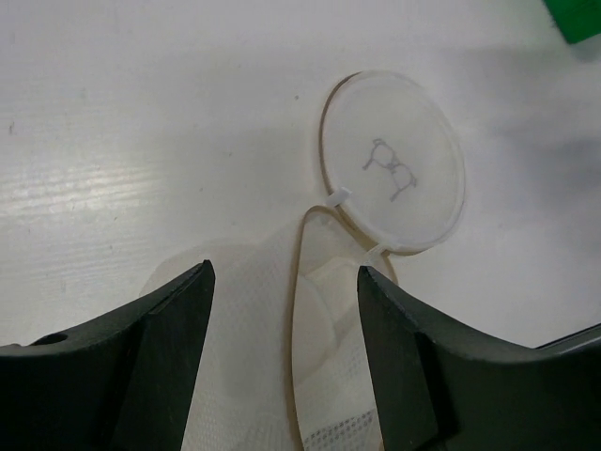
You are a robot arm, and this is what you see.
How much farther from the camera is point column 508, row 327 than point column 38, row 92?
5.3 inches
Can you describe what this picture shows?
Two black gripper fingers reach over a pale surface towards a translucent, brown-edged item with a round flap, with part of a green object in the top right corner.
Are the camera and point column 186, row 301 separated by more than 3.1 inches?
Yes
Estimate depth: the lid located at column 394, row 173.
13.2 inches
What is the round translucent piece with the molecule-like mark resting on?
A pale, smooth surface
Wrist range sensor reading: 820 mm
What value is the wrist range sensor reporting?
820 mm
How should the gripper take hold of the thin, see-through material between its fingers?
Close the fingers slowly and lift gently so the thin material doesn't tear or crumple.
